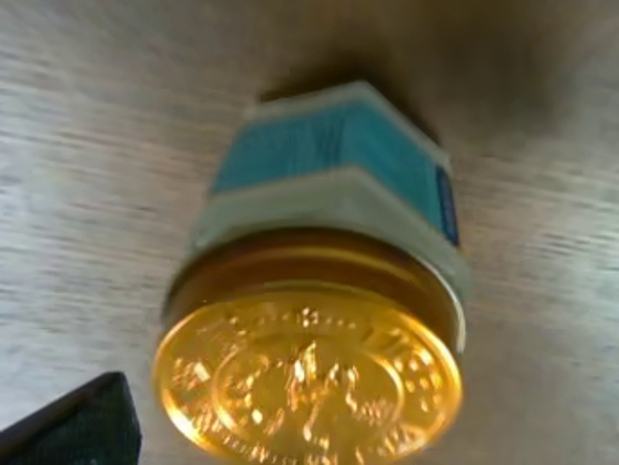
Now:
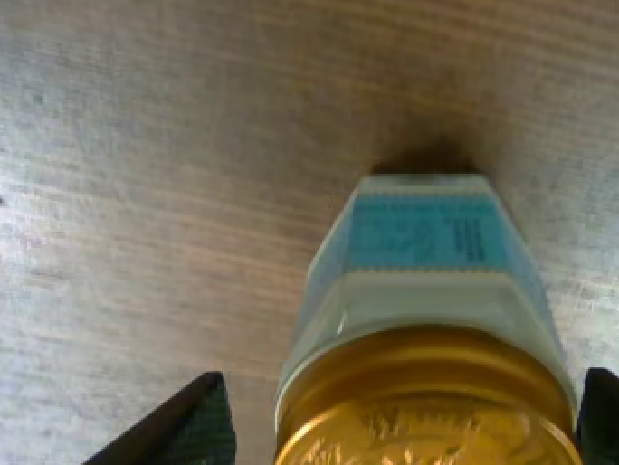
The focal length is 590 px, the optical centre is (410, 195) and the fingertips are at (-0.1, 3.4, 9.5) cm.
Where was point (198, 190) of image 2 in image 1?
[148, 79]
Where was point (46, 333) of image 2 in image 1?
[2, 243]
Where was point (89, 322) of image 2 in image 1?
[47, 229]
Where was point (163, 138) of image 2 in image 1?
[105, 20]
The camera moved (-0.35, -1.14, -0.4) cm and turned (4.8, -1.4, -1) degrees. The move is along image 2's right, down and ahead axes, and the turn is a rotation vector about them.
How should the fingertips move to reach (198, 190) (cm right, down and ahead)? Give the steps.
Match in image 1: (148, 79)
Lens distortion: small
Corrected for the turn = (148, 79) rotated by (-4.8, 1.4, 1) degrees = (170, 126)
Disparity in y = 126 - 190 = -64 px
Pixels from centre = 126 - 195 = -69 px
Depth = (focal length * move down - pixels from centre * move ahead) / disparity = (590 * (-1.14) - (-69) * (-0.4)) / (-64) = (-672.6 - 27.6) / (-64) = -700.2 / (-64) = 10.9 cm
Right of the camera = (x - centre x) * depth / focal length = (198 - 410) * 10.9 / 590 = -3.9 cm
Down from the camera = (y - centre y) * depth / focal length = (190 - 195) * 10.9 / 590 = -0.1 cm
From the fingertips = (right, down, depth) - fingertips = (-3.9, -0.1, 10.9) - (-0.1, 3.4, 9.5) = (-3.8, -3.5, 1.4) cm
Between the fingers? no
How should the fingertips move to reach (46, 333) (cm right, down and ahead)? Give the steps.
Match in image 1: (2, 243)
Lens distortion: small
Corrected for the turn = (2, 243) rotated by (-4.8, 1.4, 1) degrees = (18, 285)
Disparity in y = 285 - 333 = -48 px
Pixels from centre = 285 - 195 = 90 px
Depth = (focal length * move down - pixels from centre * move ahead) / disparity = (590 * (-1.14) - 90 * (-0.4)) / (-48) = (-672.6 - (-36)) / (-48) = -636.6 / (-48) = 13.3 cm
Right of the camera = (x - centre x) * depth / focal length = (46 - 410) * 13.3 / 590 = -8.2 cm
Down from the camera = (y - centre y) * depth / focal length = (333 - 195) * 13.3 / 590 = 3.1 cm
From the fingertips = (right, down, depth) - fingertips = (-8.2, 3.1, 13.3) - (-0.1, 3.4, 9.5) = (-8.1, -0.3, 3.8) cm
Between the fingers? no
